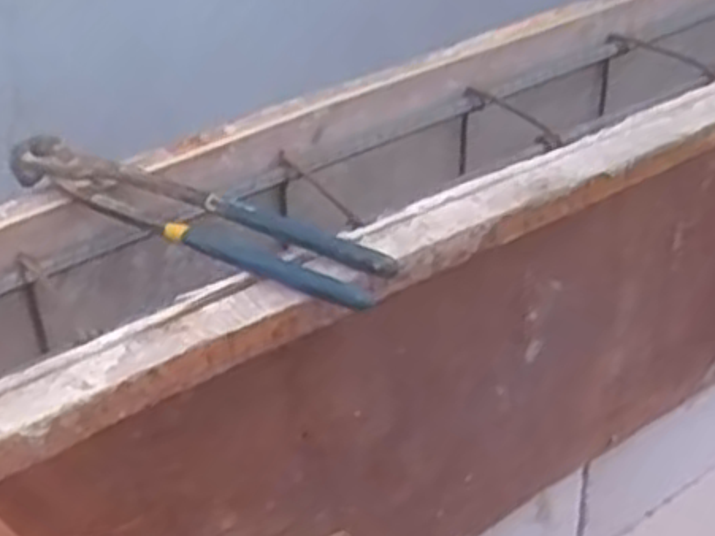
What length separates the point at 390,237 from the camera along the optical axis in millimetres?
535

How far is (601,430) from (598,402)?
0.114 feet

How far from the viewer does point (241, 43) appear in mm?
1440

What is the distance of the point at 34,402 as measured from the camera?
1.473 feet

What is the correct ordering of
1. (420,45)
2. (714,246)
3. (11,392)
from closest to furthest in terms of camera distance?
(11,392) < (714,246) < (420,45)

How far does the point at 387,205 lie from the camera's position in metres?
0.689

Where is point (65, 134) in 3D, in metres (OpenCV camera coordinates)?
(-0.357, -0.165, 1.300)

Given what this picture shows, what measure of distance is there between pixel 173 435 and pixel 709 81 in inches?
16.00

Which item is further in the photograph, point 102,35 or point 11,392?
point 102,35

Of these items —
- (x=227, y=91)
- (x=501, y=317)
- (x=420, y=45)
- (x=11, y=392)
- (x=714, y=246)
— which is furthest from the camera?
(x=420, y=45)

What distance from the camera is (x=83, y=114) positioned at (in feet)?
4.260

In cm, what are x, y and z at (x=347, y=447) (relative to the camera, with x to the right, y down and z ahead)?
(-0.5, 10.8, 61.0)

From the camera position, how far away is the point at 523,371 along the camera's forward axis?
690mm

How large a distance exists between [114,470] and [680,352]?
1.546 ft

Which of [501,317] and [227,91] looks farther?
[227,91]

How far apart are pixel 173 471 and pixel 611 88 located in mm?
443

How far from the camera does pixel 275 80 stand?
1.511m

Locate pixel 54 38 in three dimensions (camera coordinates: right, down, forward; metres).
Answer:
(-0.355, -0.270, 1.247)

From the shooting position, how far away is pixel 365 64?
63.99 inches

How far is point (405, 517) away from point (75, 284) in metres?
0.266

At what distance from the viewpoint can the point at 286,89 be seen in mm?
1541

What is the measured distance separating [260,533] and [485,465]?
19.2 cm

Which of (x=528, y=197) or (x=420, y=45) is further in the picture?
(x=420, y=45)
